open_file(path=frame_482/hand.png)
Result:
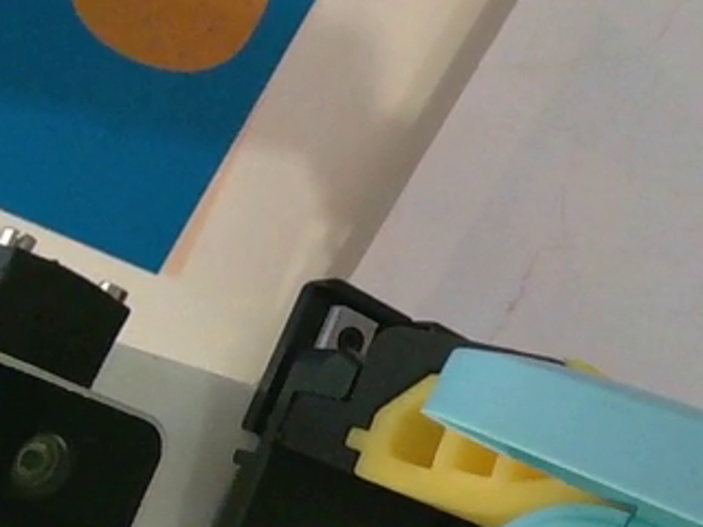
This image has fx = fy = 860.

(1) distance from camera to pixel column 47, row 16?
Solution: roughly 64.6 cm
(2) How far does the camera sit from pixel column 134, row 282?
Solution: roughly 73.8 cm
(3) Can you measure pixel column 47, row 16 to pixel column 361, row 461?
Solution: roughly 58.8 cm
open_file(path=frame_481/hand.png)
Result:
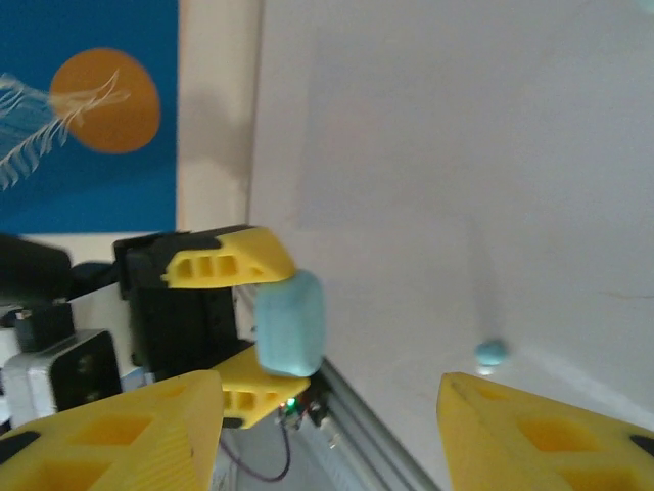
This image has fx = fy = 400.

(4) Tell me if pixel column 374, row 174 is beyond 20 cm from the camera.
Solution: yes
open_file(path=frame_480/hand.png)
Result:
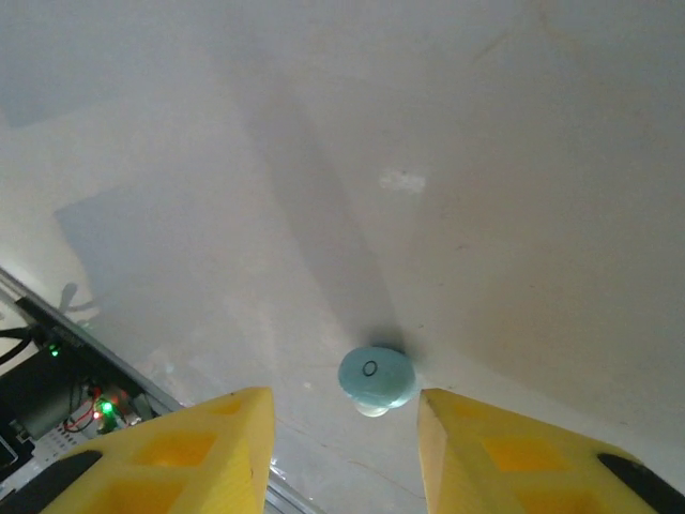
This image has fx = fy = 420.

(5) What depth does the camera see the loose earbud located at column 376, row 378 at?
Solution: roughly 10.6 cm
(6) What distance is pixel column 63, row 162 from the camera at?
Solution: roughly 17.8 cm
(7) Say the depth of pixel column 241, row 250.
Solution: roughly 13.1 cm
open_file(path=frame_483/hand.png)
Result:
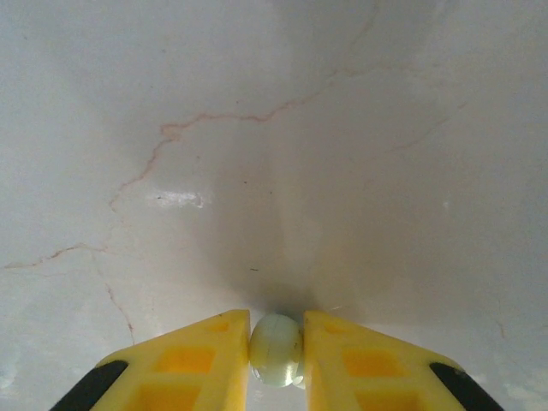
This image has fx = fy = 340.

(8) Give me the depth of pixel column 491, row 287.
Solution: roughly 8.0 cm
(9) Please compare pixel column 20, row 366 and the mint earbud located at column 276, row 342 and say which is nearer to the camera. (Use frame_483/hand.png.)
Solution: the mint earbud located at column 276, row 342
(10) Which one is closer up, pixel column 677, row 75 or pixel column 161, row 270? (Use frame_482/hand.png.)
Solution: pixel column 677, row 75
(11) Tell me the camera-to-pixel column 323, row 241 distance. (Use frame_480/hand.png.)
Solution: roughly 10.6 cm
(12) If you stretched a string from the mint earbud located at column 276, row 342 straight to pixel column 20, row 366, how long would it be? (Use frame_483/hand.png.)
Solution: roughly 12.9 cm
